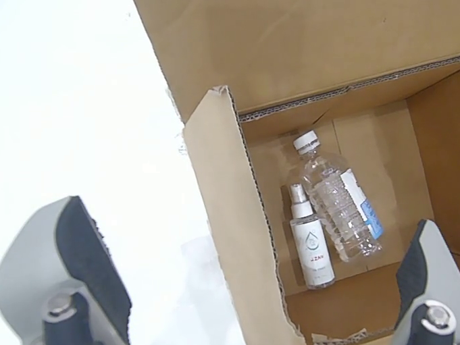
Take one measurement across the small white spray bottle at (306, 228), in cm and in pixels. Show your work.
Physical size ≈ 14.0 cm
Edge pixels: (295, 183), (322, 287)
Apparent size = √((322 − 295)² + (287 − 183)²) = 107 px
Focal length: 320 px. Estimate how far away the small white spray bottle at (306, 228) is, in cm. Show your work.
Distance = focal length × physical size / apparent size = 320 × 14.0 / 107 = 41.9 cm
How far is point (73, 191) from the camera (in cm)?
43.0
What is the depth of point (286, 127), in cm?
38.8
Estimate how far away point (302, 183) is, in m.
0.426
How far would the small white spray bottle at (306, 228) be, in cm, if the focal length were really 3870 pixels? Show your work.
Distance = focal length × physical size / apparent size = 3870 × 14.0 / 107 = 506.4 cm
